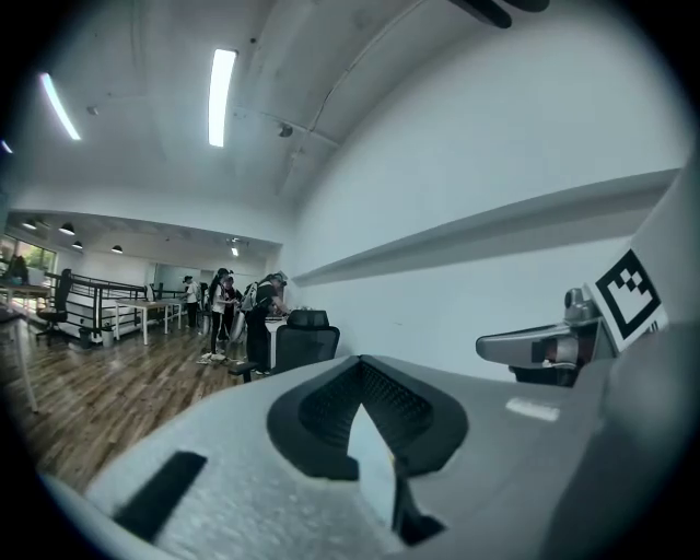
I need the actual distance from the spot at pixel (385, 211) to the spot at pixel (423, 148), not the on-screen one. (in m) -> 0.47
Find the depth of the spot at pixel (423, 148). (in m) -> 0.81
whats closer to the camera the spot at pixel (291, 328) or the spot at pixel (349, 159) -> spot at pixel (291, 328)
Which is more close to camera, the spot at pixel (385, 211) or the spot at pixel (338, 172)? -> spot at pixel (385, 211)
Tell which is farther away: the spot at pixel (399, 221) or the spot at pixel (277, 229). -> spot at pixel (277, 229)
